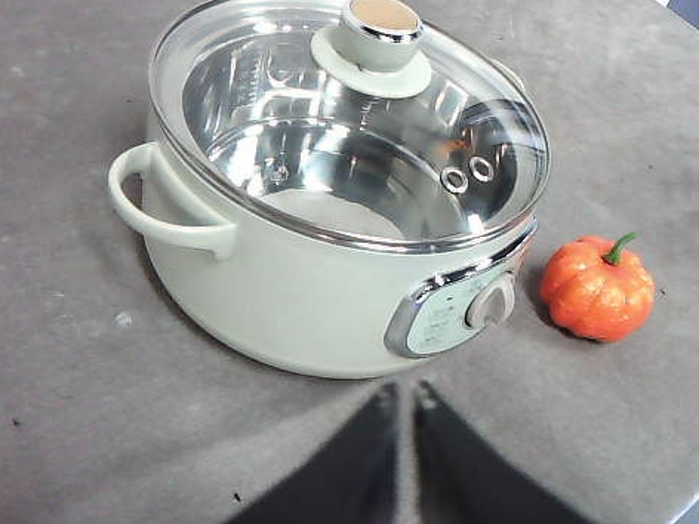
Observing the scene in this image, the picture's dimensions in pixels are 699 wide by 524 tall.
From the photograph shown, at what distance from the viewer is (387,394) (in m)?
0.44

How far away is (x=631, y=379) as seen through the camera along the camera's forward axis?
18.95 inches

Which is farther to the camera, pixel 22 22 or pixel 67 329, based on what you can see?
pixel 22 22

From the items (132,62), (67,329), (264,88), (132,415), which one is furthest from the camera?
(132,62)

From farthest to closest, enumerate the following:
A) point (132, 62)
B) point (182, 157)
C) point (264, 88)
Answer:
point (132, 62)
point (264, 88)
point (182, 157)

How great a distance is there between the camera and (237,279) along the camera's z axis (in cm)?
37.2

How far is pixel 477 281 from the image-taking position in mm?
365

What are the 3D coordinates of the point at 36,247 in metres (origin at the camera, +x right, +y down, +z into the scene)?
(-0.208, -0.009, 0.471)

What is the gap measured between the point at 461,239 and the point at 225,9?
0.733 feet

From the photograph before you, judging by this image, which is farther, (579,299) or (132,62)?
(132,62)

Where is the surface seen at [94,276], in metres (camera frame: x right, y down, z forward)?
(-0.169, 0.009, 0.465)

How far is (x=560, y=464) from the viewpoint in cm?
42.3

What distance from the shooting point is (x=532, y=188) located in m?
0.39

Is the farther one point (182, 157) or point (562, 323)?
point (562, 323)

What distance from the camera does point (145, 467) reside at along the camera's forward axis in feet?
1.26

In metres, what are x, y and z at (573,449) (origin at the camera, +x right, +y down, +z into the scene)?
(0.148, 0.124, 0.433)

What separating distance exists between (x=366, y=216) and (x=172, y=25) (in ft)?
0.62

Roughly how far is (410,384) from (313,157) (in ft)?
0.61

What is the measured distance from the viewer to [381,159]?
19.45 inches

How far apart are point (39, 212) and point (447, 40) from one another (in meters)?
0.31

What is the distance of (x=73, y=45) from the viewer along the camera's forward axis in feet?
2.06

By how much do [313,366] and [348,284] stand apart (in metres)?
0.08

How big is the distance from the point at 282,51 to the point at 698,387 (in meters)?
0.39
